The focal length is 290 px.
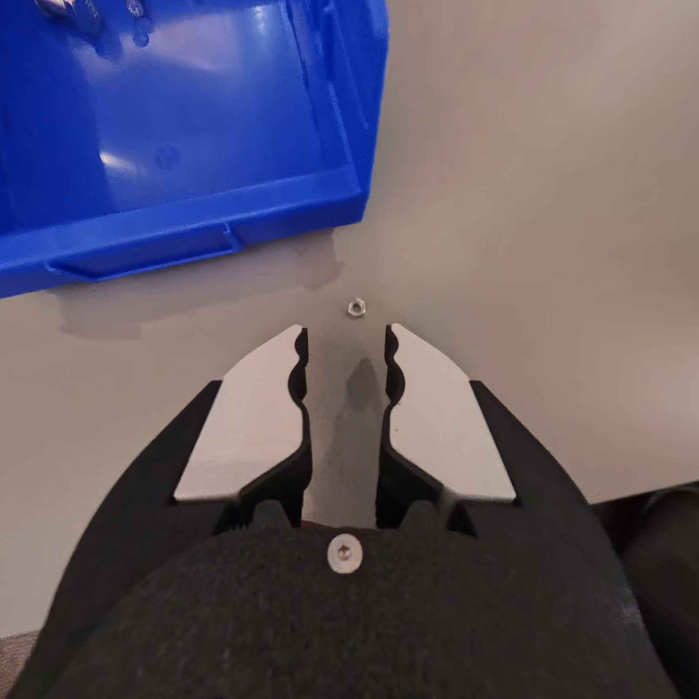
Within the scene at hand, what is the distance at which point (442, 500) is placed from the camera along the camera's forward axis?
6.3cm

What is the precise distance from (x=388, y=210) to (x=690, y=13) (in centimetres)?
24.5

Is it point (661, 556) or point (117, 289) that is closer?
point (117, 289)

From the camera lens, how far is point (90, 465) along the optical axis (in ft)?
0.545

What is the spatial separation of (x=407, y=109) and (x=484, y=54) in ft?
0.208

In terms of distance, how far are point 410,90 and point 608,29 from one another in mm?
139

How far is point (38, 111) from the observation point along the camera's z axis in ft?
0.572

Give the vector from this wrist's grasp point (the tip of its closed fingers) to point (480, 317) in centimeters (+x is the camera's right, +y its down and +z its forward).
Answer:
(8.1, -1.0, 3.6)

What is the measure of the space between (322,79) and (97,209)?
14.8cm

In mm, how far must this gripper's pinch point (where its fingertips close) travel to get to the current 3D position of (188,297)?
102

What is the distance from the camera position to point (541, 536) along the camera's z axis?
2.16 inches

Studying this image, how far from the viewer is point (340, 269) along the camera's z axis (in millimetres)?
178

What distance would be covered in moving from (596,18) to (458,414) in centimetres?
29.3

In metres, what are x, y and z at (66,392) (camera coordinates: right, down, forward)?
(-0.162, 0.025, 0.168)

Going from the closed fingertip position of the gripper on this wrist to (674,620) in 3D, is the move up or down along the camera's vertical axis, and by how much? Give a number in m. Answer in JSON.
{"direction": "down", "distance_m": 0.185}

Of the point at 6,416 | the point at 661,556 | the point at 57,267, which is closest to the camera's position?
the point at 57,267

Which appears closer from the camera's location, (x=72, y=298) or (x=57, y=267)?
(x=57, y=267)

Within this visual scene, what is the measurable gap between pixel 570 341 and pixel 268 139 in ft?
0.729

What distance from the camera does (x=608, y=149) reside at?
0.617ft

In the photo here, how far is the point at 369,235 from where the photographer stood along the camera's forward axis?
0.180 metres

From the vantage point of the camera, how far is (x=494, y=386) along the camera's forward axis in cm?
17.7

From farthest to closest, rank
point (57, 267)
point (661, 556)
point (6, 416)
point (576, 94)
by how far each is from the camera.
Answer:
1. point (661, 556)
2. point (576, 94)
3. point (6, 416)
4. point (57, 267)

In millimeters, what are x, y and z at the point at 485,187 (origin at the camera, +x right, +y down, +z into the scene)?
(85, -102, 184)

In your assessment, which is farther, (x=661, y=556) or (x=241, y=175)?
(x=661, y=556)

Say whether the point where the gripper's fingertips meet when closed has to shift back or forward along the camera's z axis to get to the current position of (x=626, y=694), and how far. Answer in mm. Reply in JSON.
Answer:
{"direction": "back", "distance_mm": 107}

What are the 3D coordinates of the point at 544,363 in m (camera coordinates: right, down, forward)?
(0.119, 0.008, 0.179)

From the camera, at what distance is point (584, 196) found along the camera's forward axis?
0.186m
